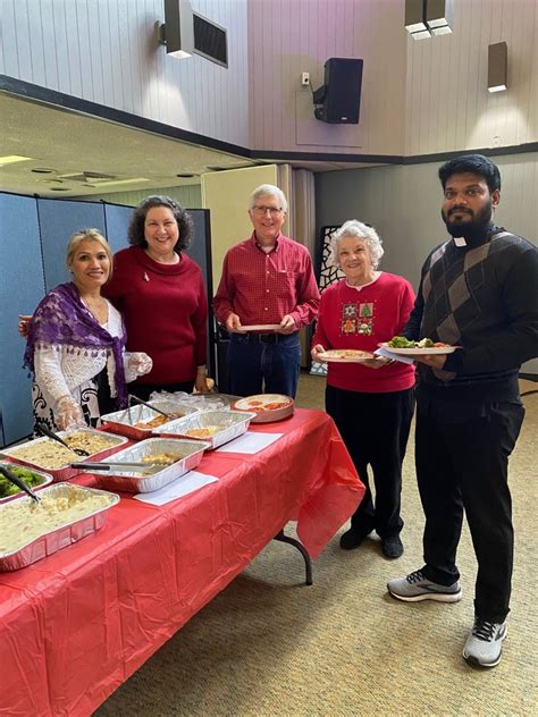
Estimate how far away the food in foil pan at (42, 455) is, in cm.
145.9
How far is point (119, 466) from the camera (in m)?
1.359
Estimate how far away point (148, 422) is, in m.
1.811
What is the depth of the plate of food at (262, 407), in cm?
199.6
